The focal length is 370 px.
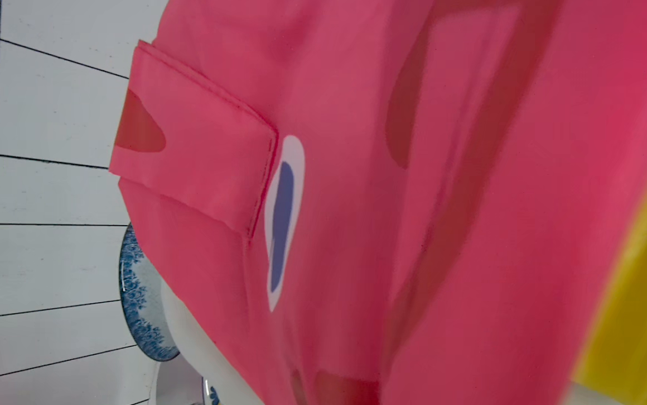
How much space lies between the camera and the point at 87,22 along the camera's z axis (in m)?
0.334

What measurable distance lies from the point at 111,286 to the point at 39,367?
0.084m

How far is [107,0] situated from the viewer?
340mm

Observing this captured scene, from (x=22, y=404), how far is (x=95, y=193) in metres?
0.186

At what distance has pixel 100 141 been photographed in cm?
36.4

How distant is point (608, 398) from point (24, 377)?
1.450 ft

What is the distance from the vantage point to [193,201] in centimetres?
14.1

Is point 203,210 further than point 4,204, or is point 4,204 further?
point 4,204

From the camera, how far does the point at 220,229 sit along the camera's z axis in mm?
136

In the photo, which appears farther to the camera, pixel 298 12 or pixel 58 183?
pixel 58 183

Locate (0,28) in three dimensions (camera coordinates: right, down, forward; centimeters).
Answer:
(-21.9, -10.9, 30.3)

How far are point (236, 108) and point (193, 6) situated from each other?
2.34 inches

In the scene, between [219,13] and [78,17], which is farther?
[78,17]

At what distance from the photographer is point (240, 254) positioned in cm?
14.2

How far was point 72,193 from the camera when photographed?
1.188 feet

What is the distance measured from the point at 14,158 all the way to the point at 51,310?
0.125 meters

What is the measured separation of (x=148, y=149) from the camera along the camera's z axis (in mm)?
162

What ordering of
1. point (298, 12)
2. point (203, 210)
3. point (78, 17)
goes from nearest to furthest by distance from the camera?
point (298, 12)
point (203, 210)
point (78, 17)

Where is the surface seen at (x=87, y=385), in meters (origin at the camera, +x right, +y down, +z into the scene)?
(-0.234, 0.174, 0.394)

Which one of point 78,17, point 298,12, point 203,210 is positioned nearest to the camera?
point 298,12

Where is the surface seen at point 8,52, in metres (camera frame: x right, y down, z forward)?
(-0.220, -0.096, 0.309)

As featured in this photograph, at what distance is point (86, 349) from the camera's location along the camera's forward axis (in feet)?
1.261

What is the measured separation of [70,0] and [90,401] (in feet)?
1.125
